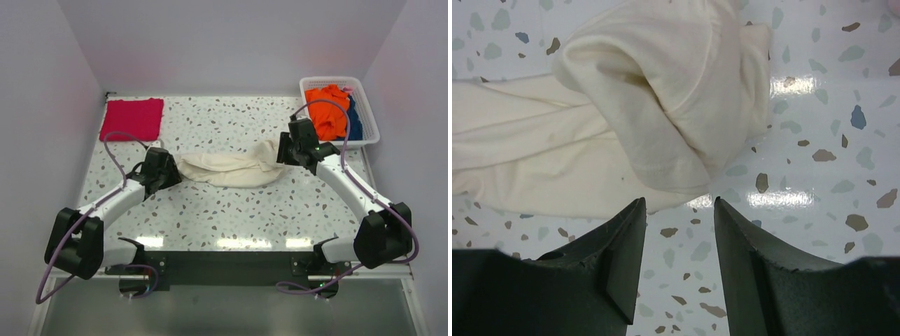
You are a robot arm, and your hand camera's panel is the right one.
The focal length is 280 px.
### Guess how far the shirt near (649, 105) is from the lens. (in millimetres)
Approx. 162 mm.

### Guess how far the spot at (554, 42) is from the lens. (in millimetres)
Approx. 273 mm.

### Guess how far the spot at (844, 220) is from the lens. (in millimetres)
Approx. 265 mm.

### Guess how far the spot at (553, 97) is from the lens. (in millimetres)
Approx. 284 mm.

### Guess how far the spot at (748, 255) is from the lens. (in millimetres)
Approx. 76 mm.

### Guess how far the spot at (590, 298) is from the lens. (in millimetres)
Approx. 61 mm.

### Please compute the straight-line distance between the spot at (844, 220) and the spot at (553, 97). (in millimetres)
Approx. 317 mm.

